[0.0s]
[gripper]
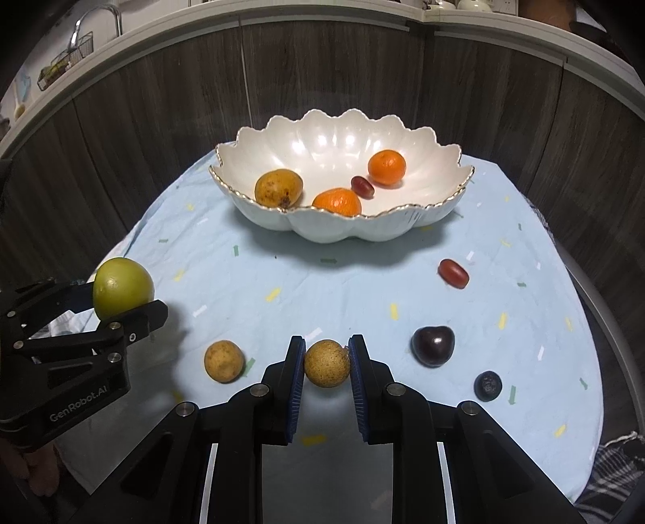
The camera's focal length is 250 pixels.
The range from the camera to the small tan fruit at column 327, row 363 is four inches.
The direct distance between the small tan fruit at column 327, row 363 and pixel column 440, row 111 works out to twenty-five inches.
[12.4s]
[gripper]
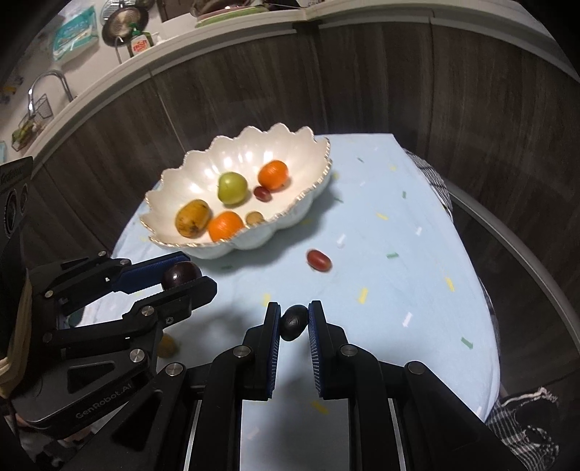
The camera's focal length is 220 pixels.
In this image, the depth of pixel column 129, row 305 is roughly ten inches.
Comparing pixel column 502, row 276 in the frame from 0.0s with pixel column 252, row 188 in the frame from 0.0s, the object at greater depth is pixel column 252, row 188 in the frame from 0.0s.
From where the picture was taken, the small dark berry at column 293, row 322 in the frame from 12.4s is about five inches away.
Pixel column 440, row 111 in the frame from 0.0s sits eighteen inches from the camera.
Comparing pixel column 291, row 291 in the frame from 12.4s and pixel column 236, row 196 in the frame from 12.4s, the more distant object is pixel column 236, row 196 in the frame from 12.4s.
